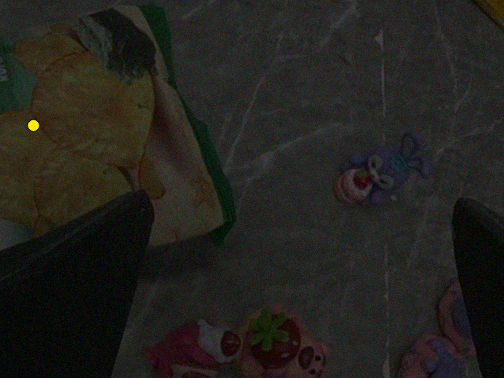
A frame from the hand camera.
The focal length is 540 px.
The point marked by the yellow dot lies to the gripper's left.
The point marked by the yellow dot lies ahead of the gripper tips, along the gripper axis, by 0.087 metres.
